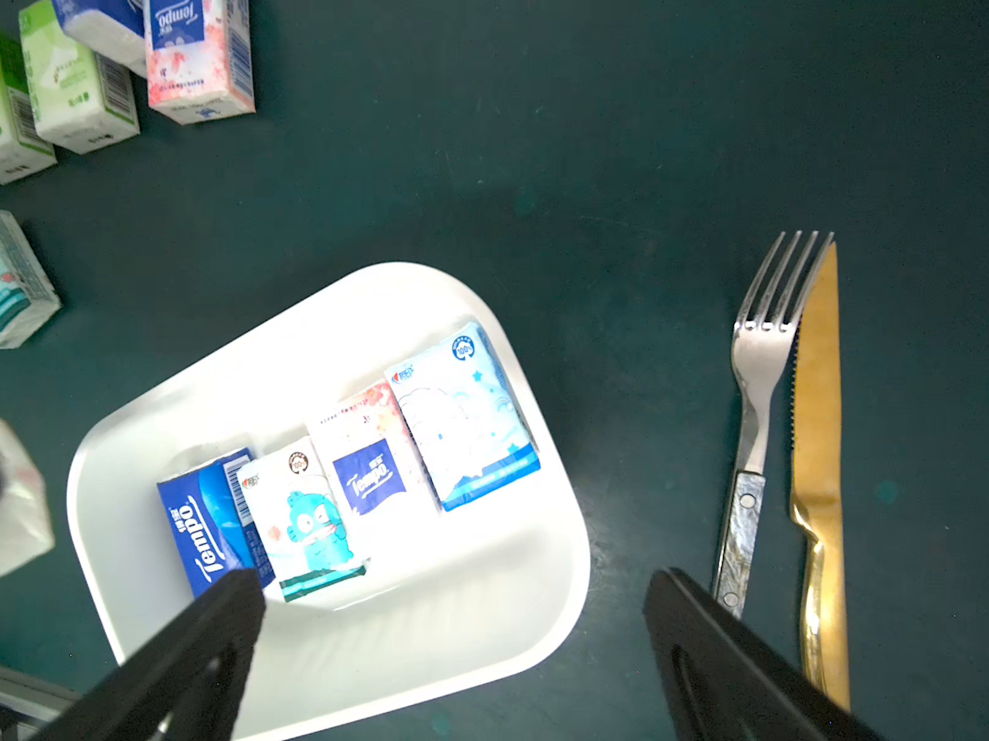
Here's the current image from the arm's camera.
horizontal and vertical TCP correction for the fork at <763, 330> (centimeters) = 15.1 to the right, then 1.3 up
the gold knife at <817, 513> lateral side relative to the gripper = right
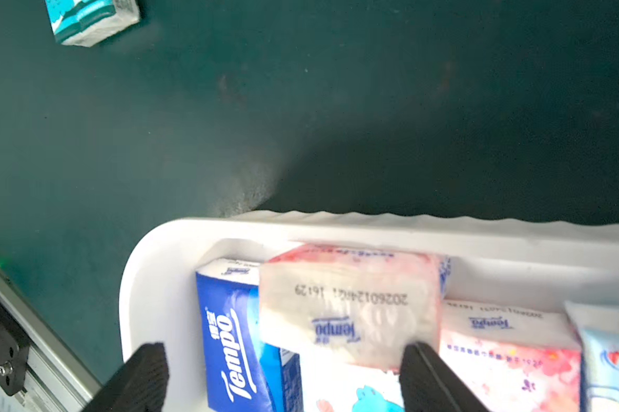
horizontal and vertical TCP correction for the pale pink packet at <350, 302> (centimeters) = 2.0 to the right, then 0.7 up
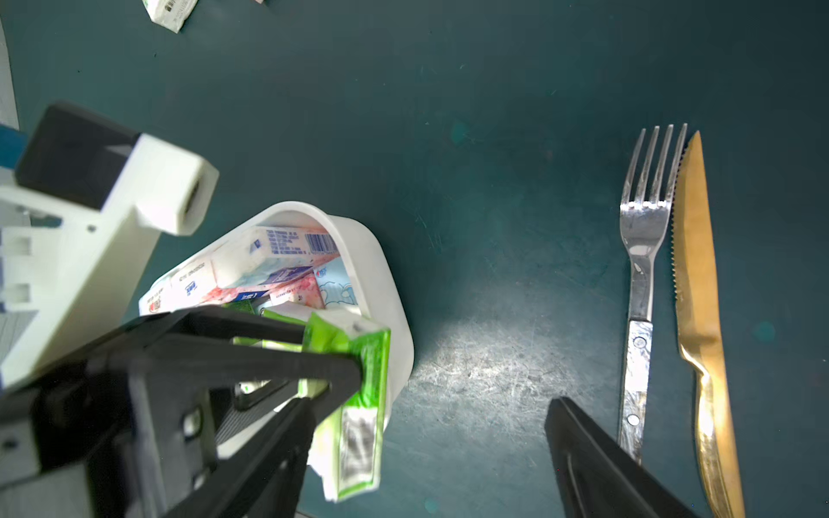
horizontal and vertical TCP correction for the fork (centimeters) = 13.3 to the right, then 2.9 up
